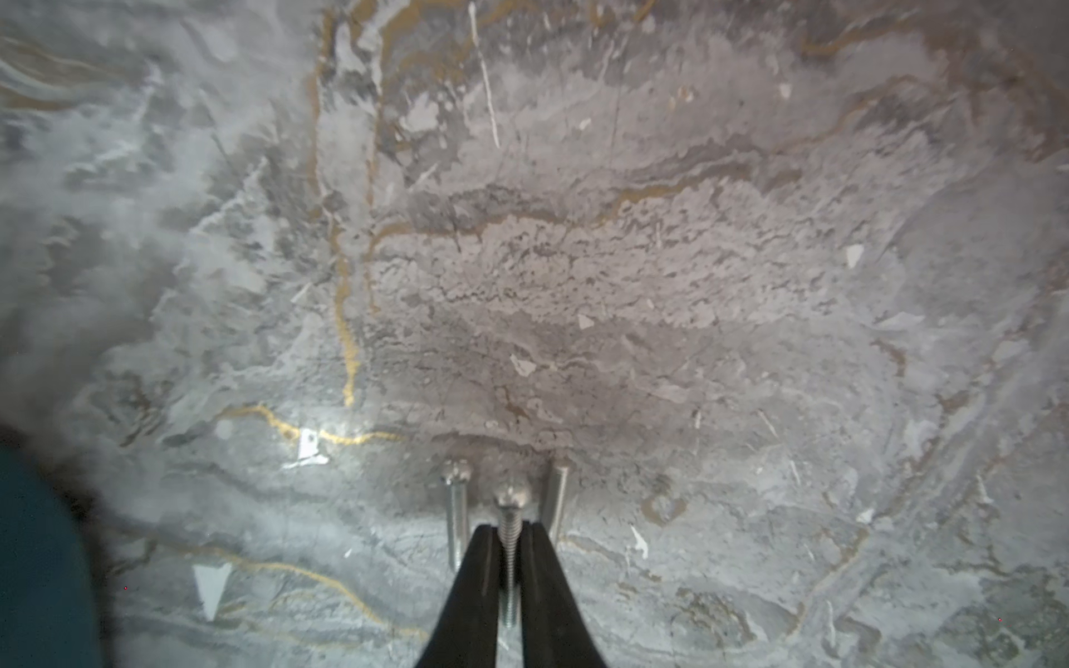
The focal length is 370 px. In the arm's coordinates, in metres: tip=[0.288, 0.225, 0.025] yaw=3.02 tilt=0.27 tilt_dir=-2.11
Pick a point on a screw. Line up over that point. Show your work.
Screw: pixel (514, 492)
Where the gripper would land: (513, 512)
Error right in the image ≈ 0.000 m
Error up in the image ≈ 0.005 m
Image right, in the arm's axes = (cos(yaw), sin(yaw)) = (cos(3.02), sin(3.02)) = (-0.993, 0.121)
Image up, in the arm's axes = (-sin(yaw), cos(yaw)) = (-0.121, -0.993)
Move = error right × image right + error up × image up = 0.000 × (-0.993, 0.121) + 0.005 × (-0.121, -0.993) = (-0.001, -0.005) m
Target = tip + move = (0.288, 0.225) + (-0.001, -0.005) = (0.287, 0.220) m
Length of the move = √((-0.001)² + (-0.005)²) = 0.005 m
Lined up already (within 0.02 m)? 0.005 < 0.02, so yes
